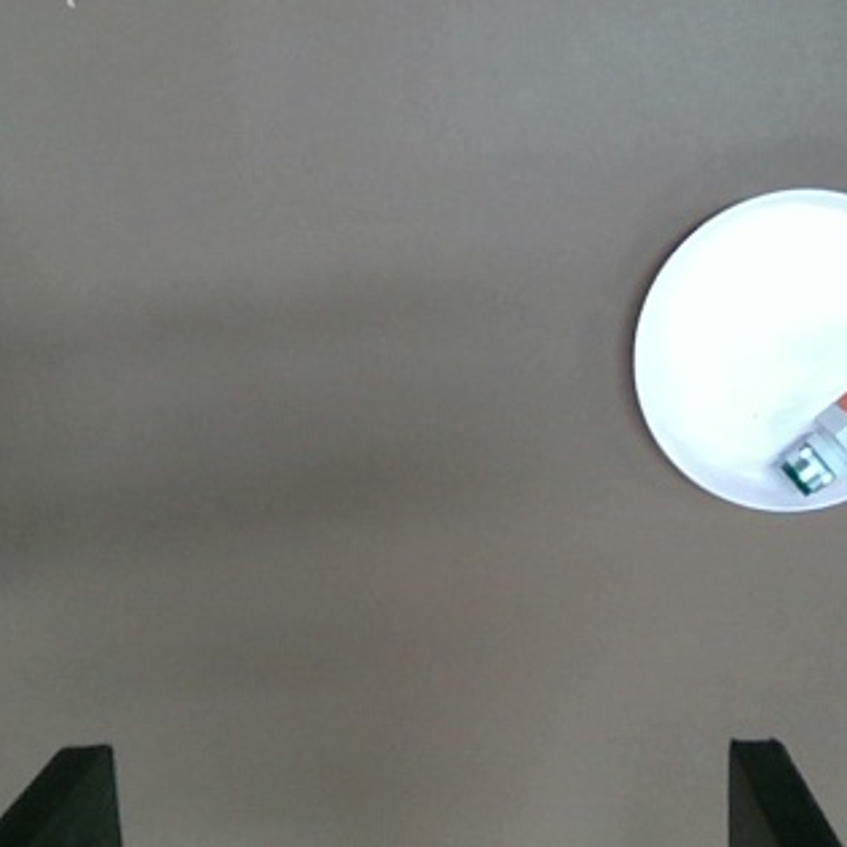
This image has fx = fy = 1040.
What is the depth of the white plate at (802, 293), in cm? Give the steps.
Actual span ≈ 18.3 cm
Edges: (797, 191), (797, 510)
Span in pixels = 510 - 191 = 319 px
Distance from the camera = focal length · actual span / span in pixels = 1040 · 18.3 / 319 = 59.7 cm
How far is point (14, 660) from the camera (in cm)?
64.1
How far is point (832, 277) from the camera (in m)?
0.589
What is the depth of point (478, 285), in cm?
59.4
